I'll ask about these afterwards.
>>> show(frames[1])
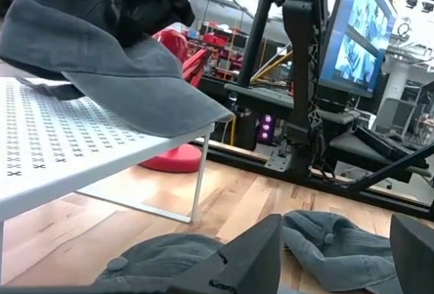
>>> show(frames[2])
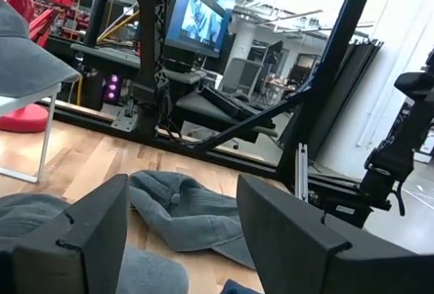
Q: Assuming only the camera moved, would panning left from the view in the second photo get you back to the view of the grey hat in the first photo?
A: Yes.
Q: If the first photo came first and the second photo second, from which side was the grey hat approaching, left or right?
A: Right.
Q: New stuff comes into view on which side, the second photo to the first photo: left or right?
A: Left.
